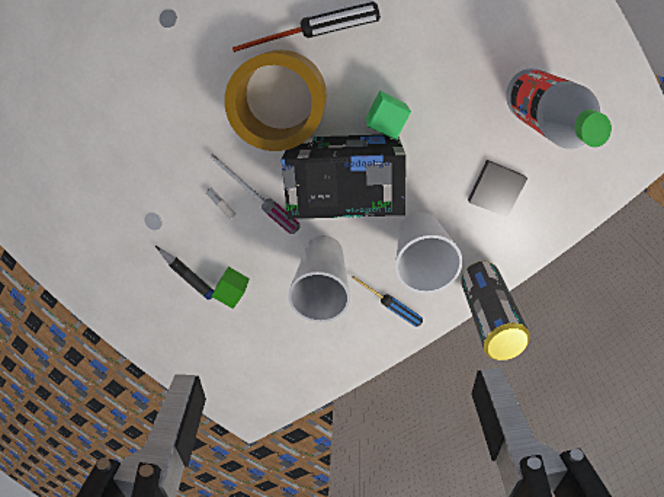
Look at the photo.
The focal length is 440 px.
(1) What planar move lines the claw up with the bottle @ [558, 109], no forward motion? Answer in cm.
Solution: 19.3 cm right; 6.0 cm up
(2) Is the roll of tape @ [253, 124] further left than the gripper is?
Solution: yes
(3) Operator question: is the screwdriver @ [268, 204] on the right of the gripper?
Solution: no
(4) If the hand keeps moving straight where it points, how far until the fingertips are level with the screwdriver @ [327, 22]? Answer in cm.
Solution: 33.8 cm
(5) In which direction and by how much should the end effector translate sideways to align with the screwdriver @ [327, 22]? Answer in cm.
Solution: 0.6 cm left
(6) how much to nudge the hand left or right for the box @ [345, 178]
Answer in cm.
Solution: 1.0 cm right
